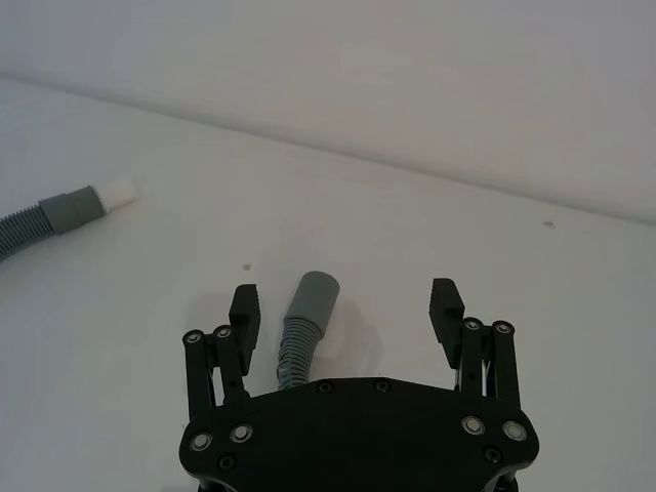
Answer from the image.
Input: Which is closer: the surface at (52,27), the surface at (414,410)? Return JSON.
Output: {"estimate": "surface at (414,410)"}
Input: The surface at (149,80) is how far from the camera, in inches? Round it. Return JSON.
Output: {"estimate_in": 17}
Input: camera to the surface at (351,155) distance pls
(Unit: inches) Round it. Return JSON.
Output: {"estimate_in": 17}
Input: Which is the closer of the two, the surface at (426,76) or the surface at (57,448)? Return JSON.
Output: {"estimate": "surface at (57,448)"}
